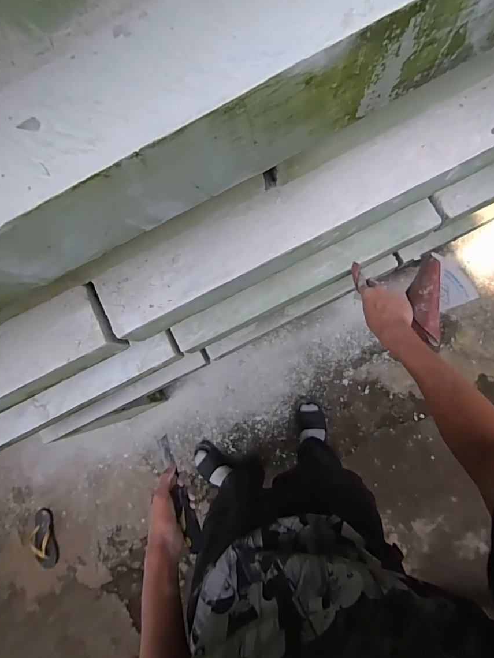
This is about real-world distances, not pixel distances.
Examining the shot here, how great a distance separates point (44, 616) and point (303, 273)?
180.3 centimetres

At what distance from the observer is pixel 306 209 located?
44.9cm

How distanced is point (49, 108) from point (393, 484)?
1.598m

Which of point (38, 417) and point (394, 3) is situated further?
point (38, 417)

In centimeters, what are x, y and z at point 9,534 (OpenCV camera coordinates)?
(-105.5, 91.6, 157.7)

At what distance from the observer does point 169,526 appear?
1.758ft

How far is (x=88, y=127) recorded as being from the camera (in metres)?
0.186

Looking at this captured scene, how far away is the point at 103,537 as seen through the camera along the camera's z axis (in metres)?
1.535

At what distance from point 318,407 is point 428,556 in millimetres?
675

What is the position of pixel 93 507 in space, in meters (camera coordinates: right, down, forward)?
(-0.674, 0.788, 1.553)

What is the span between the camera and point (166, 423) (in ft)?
5.070

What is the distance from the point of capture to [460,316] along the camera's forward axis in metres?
1.460

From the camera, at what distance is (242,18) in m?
0.181

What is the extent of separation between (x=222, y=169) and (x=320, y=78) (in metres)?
0.077

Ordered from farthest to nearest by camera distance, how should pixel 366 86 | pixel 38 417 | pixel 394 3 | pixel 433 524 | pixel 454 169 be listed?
pixel 433 524, pixel 38 417, pixel 454 169, pixel 366 86, pixel 394 3

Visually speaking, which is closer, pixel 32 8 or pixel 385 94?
pixel 32 8

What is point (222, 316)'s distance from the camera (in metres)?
0.737

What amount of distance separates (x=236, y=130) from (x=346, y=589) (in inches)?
15.60

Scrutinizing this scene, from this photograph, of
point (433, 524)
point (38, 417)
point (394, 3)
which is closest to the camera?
point (394, 3)

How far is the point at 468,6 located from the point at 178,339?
2.137 ft

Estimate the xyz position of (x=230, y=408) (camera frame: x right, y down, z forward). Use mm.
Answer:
(-70, 349, 1521)

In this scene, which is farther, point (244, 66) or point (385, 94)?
point (385, 94)

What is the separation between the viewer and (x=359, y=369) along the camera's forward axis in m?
1.479
